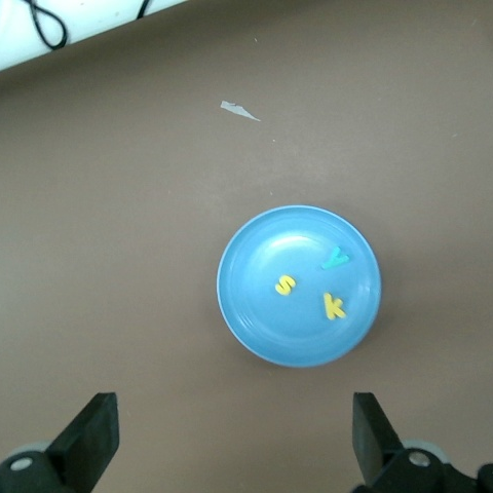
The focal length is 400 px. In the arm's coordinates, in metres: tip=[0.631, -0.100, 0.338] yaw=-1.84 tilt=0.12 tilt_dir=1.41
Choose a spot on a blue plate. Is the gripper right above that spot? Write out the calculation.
Blue plate: pixel (250, 308)
Where the gripper would land: (286, 273)
Error right in the image ≈ -0.047 m
Error up in the image ≈ -0.044 m
Image right, in the arm's axes = (cos(yaw), sin(yaw)) = (cos(-1.84), sin(-1.84)) = (-0.266, -0.964)
Image up, in the arm's axes = (-sin(yaw), cos(yaw)) = (0.964, -0.266)
Move = error right × image right + error up × image up = -0.047 × (-0.266, -0.964) + (-0.044) × (0.964, -0.266) = (-0.030, 0.057) m
Goal = tip + move = (0.631, -0.100) + (-0.030, 0.057) = (0.601, -0.043) m
Length of the move = √((-0.030)² + 0.057²) = 0.064 m
Lined up (within 0.02 m)? 0.064 ≥ 0.02, so no
